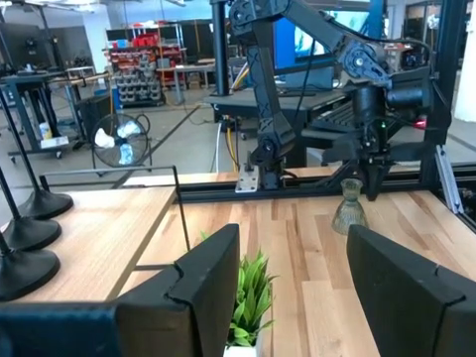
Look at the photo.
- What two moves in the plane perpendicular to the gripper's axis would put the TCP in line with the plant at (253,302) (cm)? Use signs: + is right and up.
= [-2.3, -17.3]
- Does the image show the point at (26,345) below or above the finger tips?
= below
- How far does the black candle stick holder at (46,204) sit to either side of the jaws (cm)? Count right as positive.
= -29.3
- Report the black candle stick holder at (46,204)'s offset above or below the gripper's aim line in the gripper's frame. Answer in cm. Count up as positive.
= -11.2
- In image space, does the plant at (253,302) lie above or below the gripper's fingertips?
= below
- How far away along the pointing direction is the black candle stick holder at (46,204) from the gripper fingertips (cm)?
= 27.6
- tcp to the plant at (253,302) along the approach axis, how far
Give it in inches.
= 6.6
